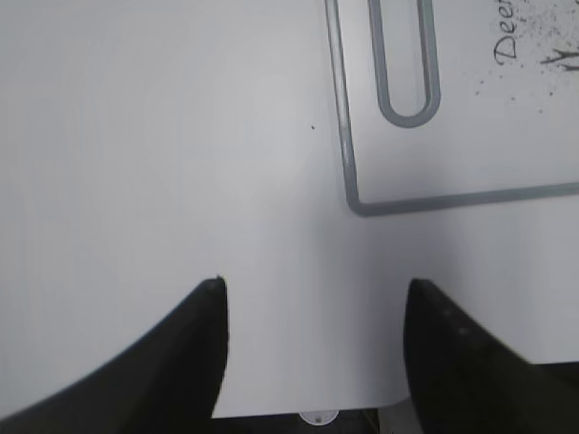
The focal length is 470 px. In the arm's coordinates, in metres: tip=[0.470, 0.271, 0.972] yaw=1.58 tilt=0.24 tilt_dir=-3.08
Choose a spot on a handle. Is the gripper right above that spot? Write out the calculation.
Handle: at (412, 121)
Spot straight below the gripper: (315, 203)
Gap right in the image ≈ 0.064 m
Gap up in the image ≈ 0.056 m
Image right, in the arm's axes = (cos(yaw), sin(yaw)) = (cos(1.58), sin(1.58)) = (-0.009, 1.000)
Image up, in the arm's axes = (-sin(yaw), cos(yaw)) = (-1.000, -0.009)
Move = gap right * image right + gap up * image up = 0.064 * (-0.009, 1.000) + 0.056 * (-1.000, -0.009) = (-0.057, 0.063) m
Target = tip + move = (0.470, 0.271) + (-0.057, 0.063) = (0.413, 0.334) m
Length of the move = sqrt((-0.057)^2 + 0.063^2) = 0.085 m
Lined up (within 0.02 m)? 0.085 >= 0.02, so no
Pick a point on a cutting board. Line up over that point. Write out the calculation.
Cutting board: at (509, 135)
Spot straight below the gripper: (315, 203)
Gap right in the image ≈ 0.125 m
Gap up in the image ≈ 0.048 m
Image right, in the arm's axes = (cos(yaw), sin(yaw)) = (cos(1.58), sin(1.58)) = (-0.009, 1.000)
Image up, in the arm's axes = (-sin(yaw), cos(yaw)) = (-1.000, -0.009)
Move = gap right * image right + gap up * image up = 0.125 * (-0.009, 1.000) + 0.048 * (-1.000, -0.009) = (-0.049, 0.125) m
Target = tip + move = (0.470, 0.271) + (-0.049, 0.125) = (0.421, 0.396) m
Length of the move = sqrt((-0.049)^2 + 0.125^2) = 0.134 m
Lined up before moving (within 0.02 m)? 0.134 >= 0.02, so no
